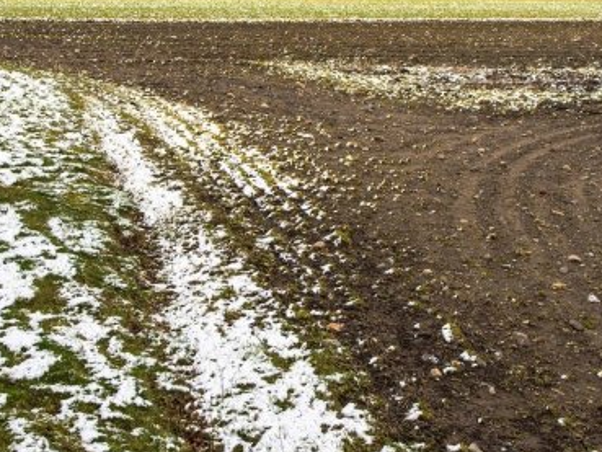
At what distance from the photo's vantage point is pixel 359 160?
1181 cm

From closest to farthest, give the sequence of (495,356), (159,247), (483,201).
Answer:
(495,356), (159,247), (483,201)

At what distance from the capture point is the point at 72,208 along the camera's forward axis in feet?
29.7

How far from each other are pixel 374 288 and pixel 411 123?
7.89 m

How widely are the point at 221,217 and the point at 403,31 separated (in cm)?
2437

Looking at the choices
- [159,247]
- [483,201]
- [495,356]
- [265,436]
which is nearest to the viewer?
[265,436]

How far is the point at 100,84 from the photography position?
1809 cm

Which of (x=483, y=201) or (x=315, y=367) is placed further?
(x=483, y=201)

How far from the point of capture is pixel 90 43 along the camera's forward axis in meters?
25.2

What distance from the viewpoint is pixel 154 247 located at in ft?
27.7

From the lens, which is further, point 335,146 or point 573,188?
point 335,146

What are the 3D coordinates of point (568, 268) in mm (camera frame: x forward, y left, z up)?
(8009, -3079, -482)

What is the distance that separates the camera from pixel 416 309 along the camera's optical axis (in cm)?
710

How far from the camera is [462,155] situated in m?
12.3

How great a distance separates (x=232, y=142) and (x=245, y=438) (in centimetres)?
831

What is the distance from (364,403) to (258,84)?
14.2 m

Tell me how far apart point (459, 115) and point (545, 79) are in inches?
258

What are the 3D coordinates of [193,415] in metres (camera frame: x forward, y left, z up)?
(5.41, 0.88, -1.53)

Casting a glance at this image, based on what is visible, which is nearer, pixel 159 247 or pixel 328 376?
pixel 328 376

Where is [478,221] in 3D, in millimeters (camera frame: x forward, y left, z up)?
(9328, -2409, 76)

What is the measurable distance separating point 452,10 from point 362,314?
41.0 metres

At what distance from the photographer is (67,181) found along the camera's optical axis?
1006cm

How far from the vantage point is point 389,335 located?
6631 mm
